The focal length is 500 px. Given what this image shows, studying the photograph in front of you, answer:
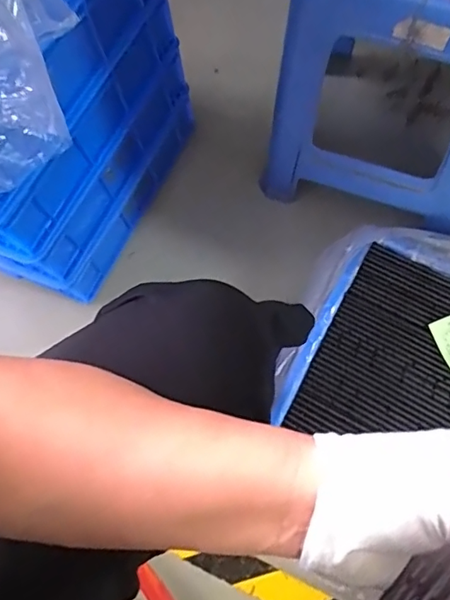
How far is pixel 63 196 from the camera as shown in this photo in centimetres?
64.9

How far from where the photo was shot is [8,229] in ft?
1.940

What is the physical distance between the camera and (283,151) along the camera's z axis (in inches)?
28.09

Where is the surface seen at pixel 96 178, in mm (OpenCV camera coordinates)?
(-175, -171, 695)

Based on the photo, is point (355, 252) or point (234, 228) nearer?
point (355, 252)

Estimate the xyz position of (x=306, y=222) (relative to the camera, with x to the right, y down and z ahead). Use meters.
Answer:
(0.142, -0.136, 0.846)

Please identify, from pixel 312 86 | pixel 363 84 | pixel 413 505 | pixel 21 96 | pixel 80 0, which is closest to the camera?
pixel 413 505

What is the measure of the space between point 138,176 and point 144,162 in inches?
0.92

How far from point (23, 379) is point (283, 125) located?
503 millimetres

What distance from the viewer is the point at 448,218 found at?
71.7 centimetres

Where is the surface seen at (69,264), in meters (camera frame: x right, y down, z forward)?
(-0.218, -0.054, 0.730)

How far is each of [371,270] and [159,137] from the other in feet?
1.256

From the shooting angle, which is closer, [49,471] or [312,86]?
[49,471]

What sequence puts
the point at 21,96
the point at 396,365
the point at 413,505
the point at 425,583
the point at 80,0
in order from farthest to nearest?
the point at 396,365 > the point at 80,0 > the point at 21,96 > the point at 425,583 > the point at 413,505

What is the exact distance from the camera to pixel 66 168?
24.80 inches

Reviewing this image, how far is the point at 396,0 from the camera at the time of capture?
45.2 centimetres

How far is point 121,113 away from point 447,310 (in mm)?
514

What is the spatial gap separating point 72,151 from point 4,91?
308 mm

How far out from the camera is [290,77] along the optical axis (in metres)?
0.592

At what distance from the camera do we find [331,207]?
2.715 feet

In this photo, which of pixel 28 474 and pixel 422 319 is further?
pixel 422 319

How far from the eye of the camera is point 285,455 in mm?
251

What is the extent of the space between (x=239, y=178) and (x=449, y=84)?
455mm
